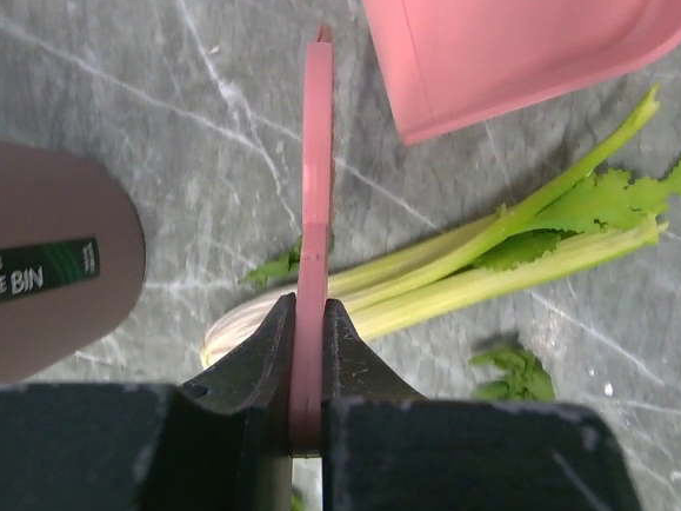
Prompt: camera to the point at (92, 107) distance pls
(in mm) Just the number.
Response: 351

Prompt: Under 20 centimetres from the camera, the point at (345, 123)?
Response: no

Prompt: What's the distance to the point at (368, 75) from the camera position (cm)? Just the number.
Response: 30.9

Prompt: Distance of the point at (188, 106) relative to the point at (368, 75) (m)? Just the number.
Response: 0.134

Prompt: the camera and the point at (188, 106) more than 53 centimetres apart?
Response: no

